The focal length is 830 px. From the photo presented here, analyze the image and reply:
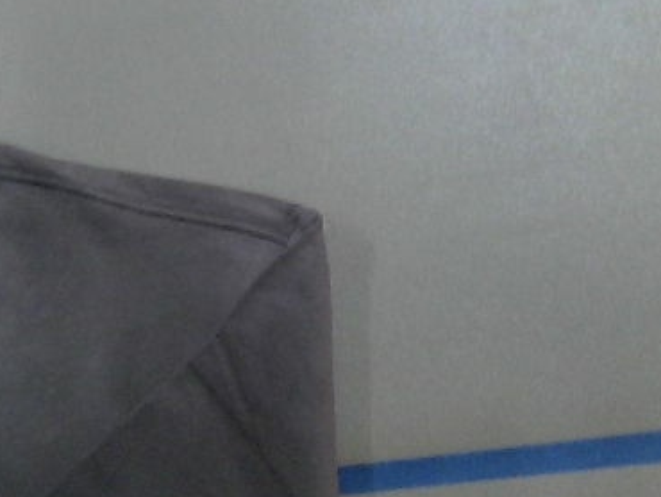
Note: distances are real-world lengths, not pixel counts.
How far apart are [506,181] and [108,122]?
150mm

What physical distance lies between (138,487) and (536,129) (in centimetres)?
18.6

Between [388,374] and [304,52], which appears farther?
[304,52]

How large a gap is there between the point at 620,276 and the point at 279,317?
115 mm

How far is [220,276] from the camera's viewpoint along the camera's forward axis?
294 millimetres

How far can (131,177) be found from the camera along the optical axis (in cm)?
31.0

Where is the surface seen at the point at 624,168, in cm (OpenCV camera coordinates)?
(9.8, -2.6, 28.7)

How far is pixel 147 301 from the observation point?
0.30 meters

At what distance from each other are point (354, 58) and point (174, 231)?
92mm

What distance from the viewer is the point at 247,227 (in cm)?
29.6

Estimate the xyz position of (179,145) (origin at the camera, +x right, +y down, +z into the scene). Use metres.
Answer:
(-0.057, -0.039, 0.310)

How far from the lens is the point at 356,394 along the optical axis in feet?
0.93

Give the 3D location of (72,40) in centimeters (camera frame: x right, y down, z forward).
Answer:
(-10.2, -8.2, 32.6)

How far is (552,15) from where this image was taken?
0.30m

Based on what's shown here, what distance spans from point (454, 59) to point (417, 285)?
0.08 metres

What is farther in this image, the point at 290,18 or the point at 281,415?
the point at 290,18

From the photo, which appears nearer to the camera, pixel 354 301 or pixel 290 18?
pixel 354 301

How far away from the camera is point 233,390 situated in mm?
284

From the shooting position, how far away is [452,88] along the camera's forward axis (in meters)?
0.30

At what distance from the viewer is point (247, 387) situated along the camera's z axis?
0.28 metres

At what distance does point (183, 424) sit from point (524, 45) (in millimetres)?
179
